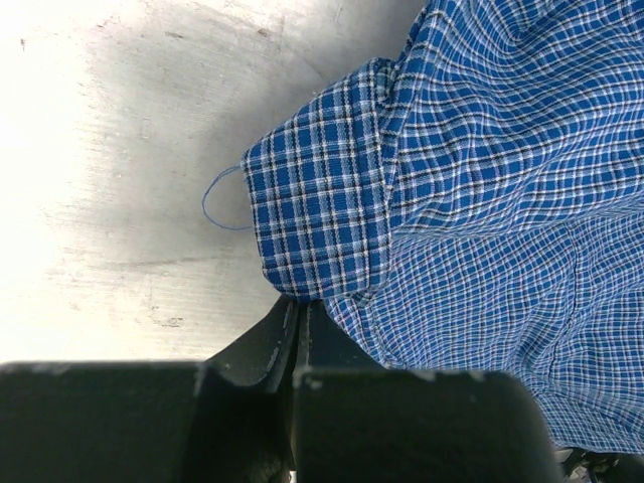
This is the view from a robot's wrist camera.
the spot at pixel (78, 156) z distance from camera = 14.0 centimeters.
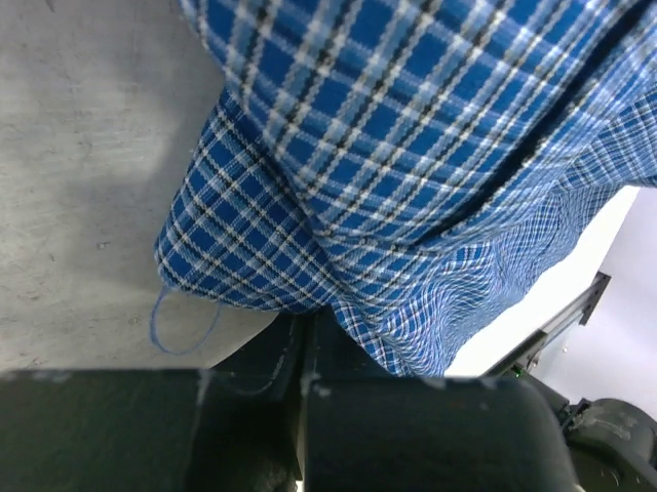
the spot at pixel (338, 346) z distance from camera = 9.0 centimeters.
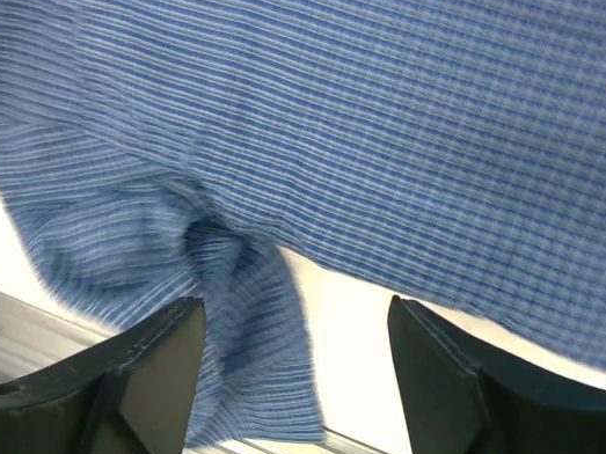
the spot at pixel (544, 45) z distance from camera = 22.4 centimeters.
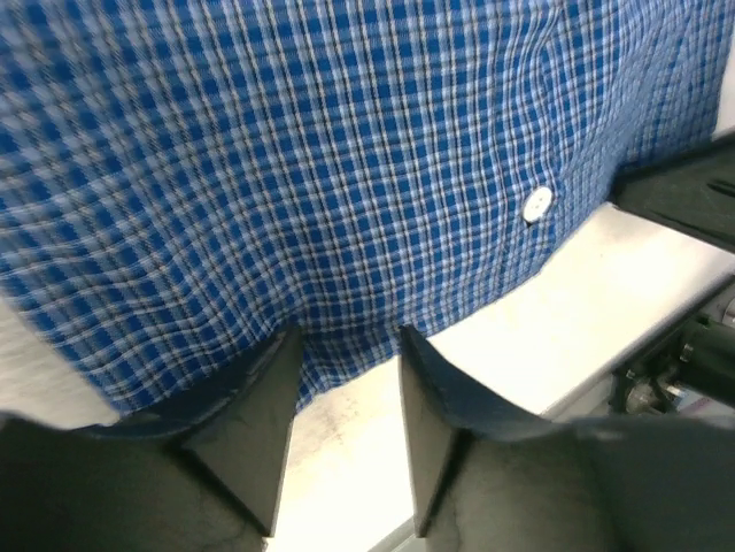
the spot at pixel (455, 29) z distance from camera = 12.8 centimeters.
